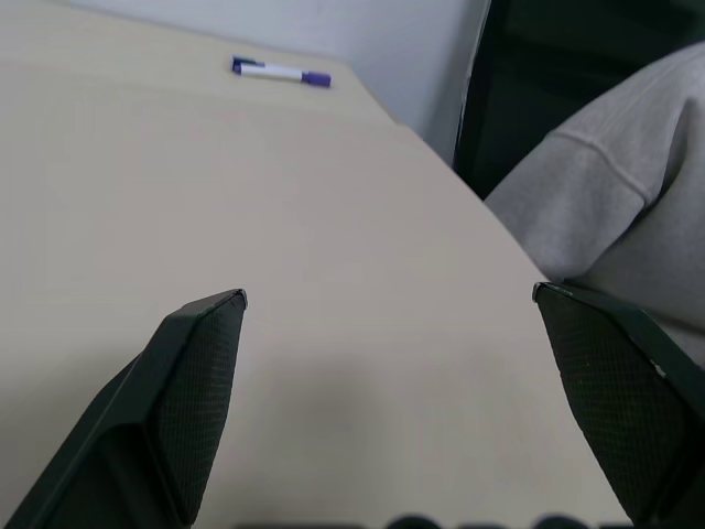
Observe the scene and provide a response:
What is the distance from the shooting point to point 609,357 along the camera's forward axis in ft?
0.247

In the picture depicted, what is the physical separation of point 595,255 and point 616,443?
0.400 metres

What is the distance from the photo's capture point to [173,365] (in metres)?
0.067

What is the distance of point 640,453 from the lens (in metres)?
0.068

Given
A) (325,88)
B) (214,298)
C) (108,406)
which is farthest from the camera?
(325,88)

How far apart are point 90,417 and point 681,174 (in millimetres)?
454

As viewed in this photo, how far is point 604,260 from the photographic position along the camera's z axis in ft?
1.406

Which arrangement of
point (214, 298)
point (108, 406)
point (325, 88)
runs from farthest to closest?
point (325, 88) > point (214, 298) > point (108, 406)

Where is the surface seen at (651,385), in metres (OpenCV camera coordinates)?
(0.047, 0.019, 0.066)

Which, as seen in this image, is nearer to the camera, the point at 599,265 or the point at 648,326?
the point at 648,326

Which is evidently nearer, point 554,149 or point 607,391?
point 607,391

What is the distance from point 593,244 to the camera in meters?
0.417

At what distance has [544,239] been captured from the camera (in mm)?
427

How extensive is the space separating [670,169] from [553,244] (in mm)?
114

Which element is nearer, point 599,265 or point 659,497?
point 659,497

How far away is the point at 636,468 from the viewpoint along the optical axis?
6.9cm

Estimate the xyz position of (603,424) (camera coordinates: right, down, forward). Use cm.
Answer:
(4.6, 2.9, 7.7)

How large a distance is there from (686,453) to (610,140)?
406 mm

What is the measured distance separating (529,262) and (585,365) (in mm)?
258

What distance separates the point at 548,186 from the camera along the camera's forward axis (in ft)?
1.384

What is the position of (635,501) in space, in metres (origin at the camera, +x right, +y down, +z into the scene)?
(0.047, 0.039, 0.070)

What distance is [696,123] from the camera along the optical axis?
1.171 feet
